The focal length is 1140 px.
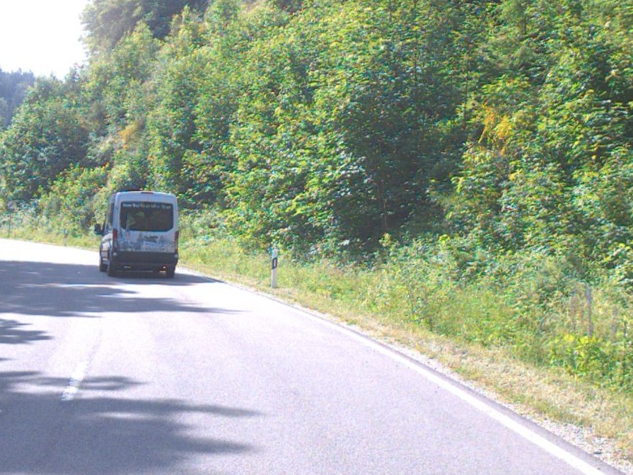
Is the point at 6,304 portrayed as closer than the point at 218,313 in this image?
No

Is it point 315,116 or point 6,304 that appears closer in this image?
point 6,304

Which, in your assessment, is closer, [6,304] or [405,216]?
[6,304]

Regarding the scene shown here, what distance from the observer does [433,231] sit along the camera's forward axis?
2944 cm

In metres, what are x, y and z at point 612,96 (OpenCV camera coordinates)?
(6.10, -2.78, 23.96)

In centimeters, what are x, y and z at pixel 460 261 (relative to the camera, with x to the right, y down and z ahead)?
(321, 52, 2581)

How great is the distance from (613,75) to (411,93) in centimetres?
1363

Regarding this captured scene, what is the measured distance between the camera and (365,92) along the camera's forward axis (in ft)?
105

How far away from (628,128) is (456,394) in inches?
568

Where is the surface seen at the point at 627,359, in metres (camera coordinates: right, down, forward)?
(3.51, 1.31, 13.14)

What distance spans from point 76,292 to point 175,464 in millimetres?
18936

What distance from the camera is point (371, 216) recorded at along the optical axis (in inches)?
1352

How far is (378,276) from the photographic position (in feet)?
88.8

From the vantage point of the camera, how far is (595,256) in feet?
64.7

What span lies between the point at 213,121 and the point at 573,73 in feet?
121

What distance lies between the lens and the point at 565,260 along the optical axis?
20272 mm

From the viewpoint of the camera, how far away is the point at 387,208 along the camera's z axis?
32.9 m

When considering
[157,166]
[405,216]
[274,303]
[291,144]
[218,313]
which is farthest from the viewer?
[157,166]

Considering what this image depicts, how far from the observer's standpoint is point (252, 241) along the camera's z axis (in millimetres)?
46862

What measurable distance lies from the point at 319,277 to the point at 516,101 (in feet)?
22.3

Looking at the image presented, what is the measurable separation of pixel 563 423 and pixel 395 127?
2434cm

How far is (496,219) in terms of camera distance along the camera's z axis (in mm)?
27250

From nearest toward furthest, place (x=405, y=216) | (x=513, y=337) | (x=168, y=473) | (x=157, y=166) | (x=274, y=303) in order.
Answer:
(x=168, y=473) < (x=513, y=337) < (x=274, y=303) < (x=405, y=216) < (x=157, y=166)
